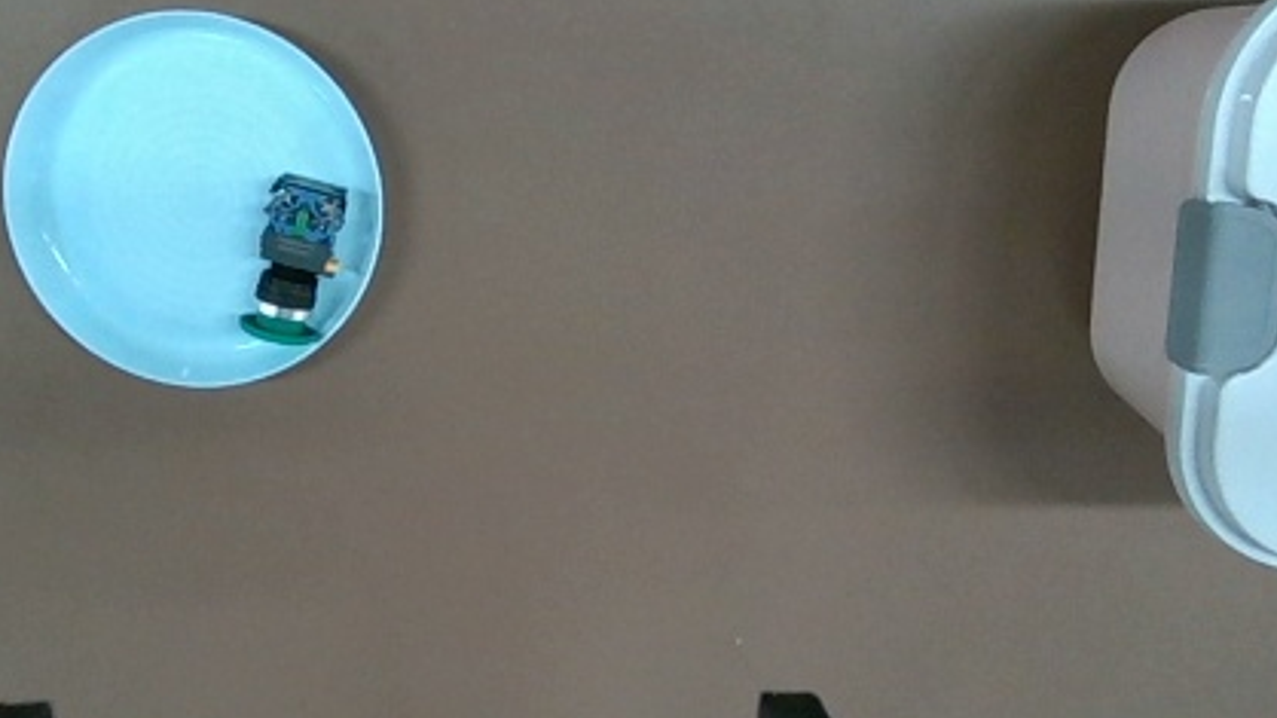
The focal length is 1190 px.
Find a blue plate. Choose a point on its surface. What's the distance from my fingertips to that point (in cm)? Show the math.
Where the fingertips would meet: pixel (414, 717), depth ~ 16.4 cm
Blue plate: pixel (163, 120), depth ~ 57.5 cm
Forward = object depth - fingertip depth = 57.5 - 16.4 = 41.1 cm
Right of the fingertips ~ -14.8 cm
Down from the fingertips ~ -13.5 cm
Total distance = sqrt(forward**2 + right**2 + down**2) = sqrt(41.1**2 + (-14.8)**2 + (-13.5)**2) = 45.7 cm
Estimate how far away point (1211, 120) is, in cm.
43.3
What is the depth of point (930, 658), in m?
0.63
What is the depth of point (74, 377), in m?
0.61
